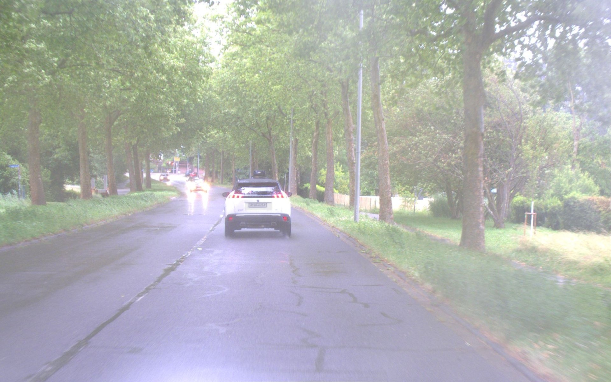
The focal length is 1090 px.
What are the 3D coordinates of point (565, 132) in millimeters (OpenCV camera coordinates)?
(15642, -3235, 65228)

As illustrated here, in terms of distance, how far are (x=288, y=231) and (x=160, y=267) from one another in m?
9.08

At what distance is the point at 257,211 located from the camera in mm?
27549

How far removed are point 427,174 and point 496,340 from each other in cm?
6300

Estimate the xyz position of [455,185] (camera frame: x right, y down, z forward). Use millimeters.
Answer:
(9801, -100, 70104)

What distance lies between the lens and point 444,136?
205 feet

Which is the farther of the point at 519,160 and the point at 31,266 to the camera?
the point at 519,160

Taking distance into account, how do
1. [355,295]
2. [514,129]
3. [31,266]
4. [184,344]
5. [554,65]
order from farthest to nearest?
[514,129] → [554,65] → [31,266] → [355,295] → [184,344]

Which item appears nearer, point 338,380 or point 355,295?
point 338,380

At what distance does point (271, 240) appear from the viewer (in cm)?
2791

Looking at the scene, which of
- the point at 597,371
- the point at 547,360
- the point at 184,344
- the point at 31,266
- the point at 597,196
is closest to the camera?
the point at 597,371

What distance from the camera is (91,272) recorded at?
714 inches

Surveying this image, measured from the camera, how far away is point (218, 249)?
81.6 ft

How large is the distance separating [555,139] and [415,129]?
8222 mm

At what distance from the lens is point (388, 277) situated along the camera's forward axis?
18075 millimetres

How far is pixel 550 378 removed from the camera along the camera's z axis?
8.39 meters

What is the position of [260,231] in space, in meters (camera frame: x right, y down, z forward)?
(-1.12, 1.14, 28.18)

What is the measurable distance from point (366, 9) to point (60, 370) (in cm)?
2105

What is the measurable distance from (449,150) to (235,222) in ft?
118

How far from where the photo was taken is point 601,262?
33.7 m

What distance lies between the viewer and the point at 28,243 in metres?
24.3

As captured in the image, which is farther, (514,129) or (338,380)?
(514,129)

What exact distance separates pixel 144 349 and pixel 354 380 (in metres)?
2.30
